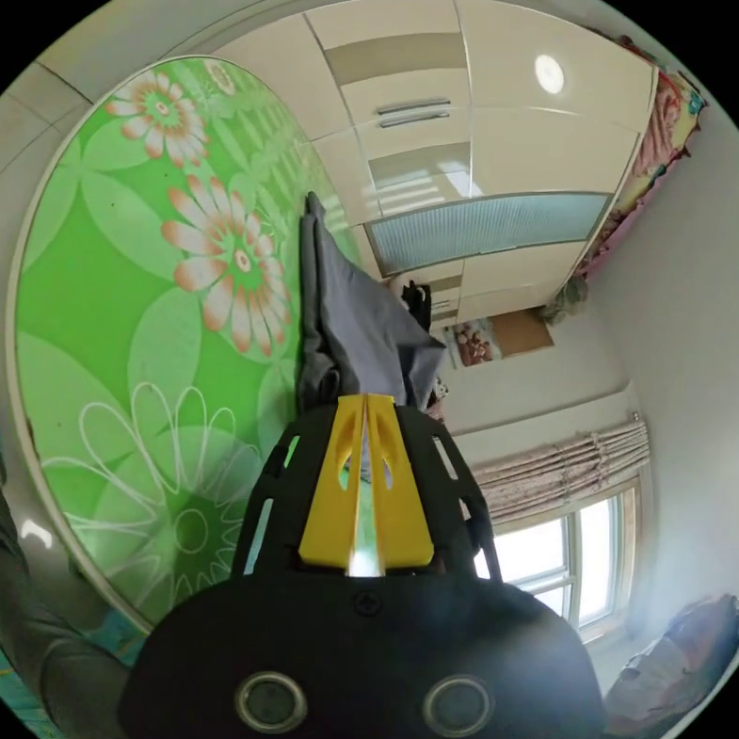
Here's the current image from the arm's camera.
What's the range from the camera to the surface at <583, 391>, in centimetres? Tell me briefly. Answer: The surface at <583, 391> sits 223.0 centimetres from the camera.
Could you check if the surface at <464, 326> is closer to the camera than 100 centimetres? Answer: no
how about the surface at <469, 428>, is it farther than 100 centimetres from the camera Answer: yes
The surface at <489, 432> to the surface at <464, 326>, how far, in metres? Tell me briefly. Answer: Going straight from the surface at <489, 432> to the surface at <464, 326> covers 1.092 metres.
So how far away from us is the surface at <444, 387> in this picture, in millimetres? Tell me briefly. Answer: The z-distance from the camera to the surface at <444, 387> is 2133 millimetres.
